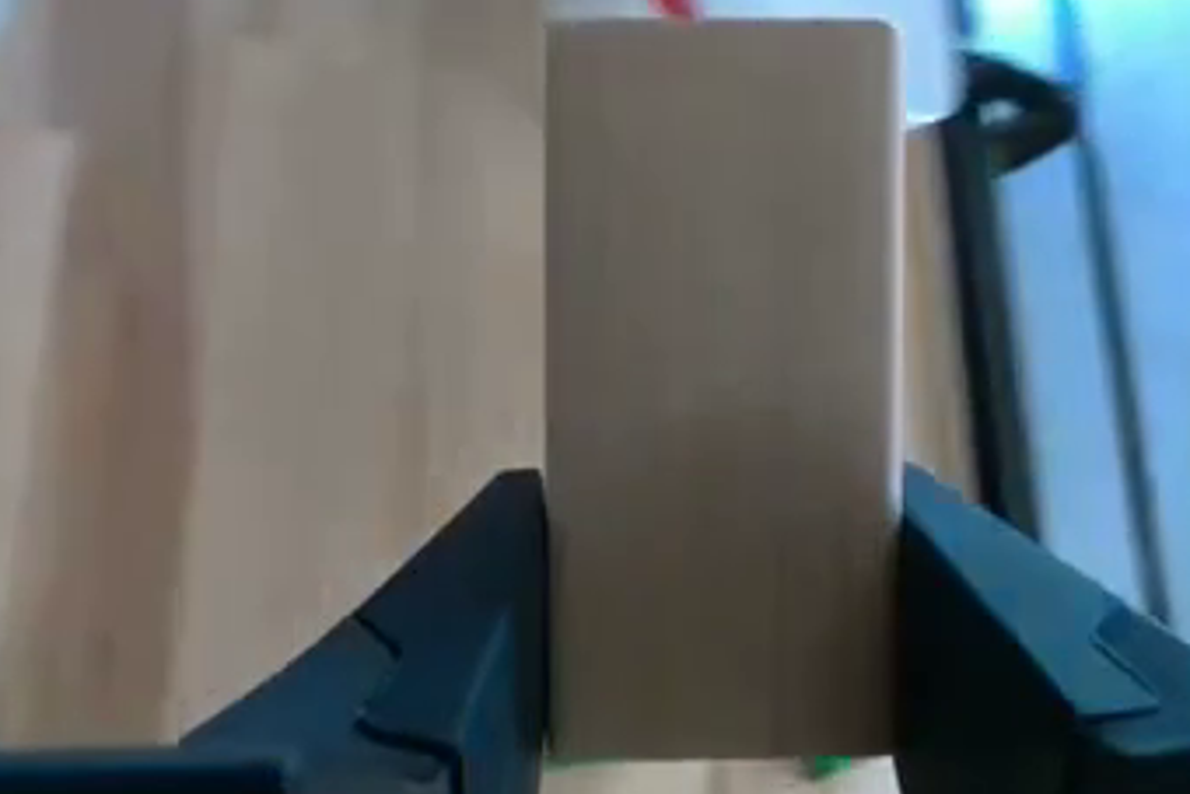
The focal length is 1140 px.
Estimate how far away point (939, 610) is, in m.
0.082
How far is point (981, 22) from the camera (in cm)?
54.5
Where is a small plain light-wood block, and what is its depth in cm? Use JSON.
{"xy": [722, 124], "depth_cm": 9.0}
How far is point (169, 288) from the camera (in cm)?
34.1
